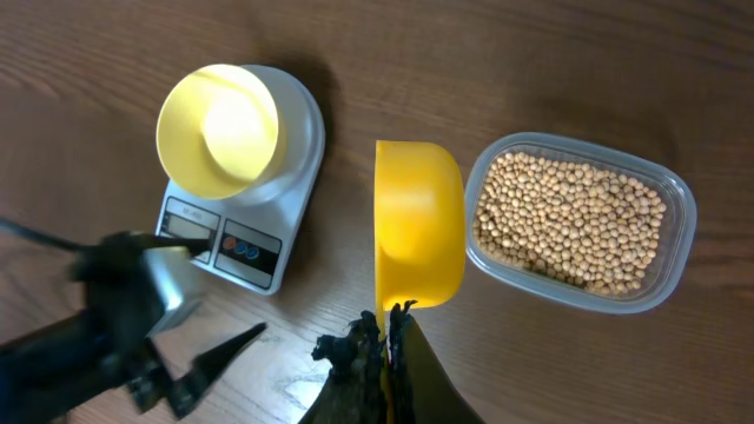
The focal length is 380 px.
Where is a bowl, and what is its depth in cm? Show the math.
Pixel: (548, 146)
Edge pixels: (555, 301), (598, 147)
Size in the image = √((598 − 555)² + (301 − 147)²) = 160 px
Physical size ≈ 12.2 cm
Depth = focal length × physical size ÷ size in the image = 380 × 12.2 ÷ 160 = 29.0 cm
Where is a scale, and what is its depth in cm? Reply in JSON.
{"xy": [247, 223], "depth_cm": 38.9}
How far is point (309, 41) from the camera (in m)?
0.411
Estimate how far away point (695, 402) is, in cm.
32.7
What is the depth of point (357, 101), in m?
0.397
